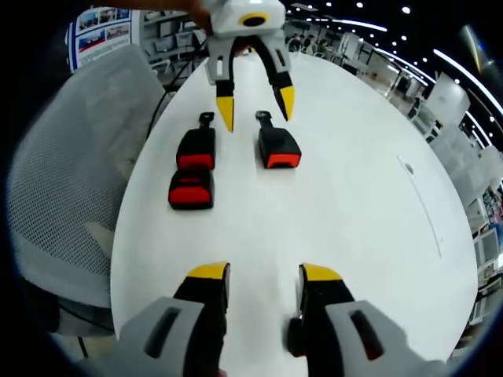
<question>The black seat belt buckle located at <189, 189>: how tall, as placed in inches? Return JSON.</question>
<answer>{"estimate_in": 1.2}</answer>
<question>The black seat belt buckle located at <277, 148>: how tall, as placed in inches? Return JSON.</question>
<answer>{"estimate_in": 1.2}</answer>
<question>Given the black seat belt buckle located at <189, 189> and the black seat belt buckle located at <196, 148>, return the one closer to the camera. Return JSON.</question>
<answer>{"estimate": "black seat belt buckle located at <189, 189>"}</answer>
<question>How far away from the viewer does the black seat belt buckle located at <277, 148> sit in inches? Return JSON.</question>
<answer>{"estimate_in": 8.1}</answer>
